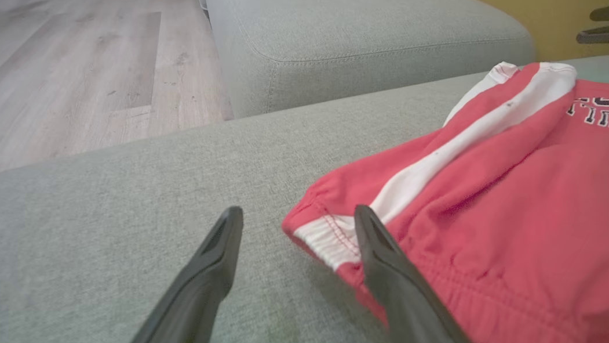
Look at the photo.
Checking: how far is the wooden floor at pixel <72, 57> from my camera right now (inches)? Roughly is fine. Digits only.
50
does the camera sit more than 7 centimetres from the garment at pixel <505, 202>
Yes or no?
Yes.
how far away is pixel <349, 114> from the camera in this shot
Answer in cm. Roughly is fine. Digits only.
24
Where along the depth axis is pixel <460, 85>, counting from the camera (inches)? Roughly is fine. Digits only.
11
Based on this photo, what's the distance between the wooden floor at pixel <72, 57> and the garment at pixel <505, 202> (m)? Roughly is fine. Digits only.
1.72
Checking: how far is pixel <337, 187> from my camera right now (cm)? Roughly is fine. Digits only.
12
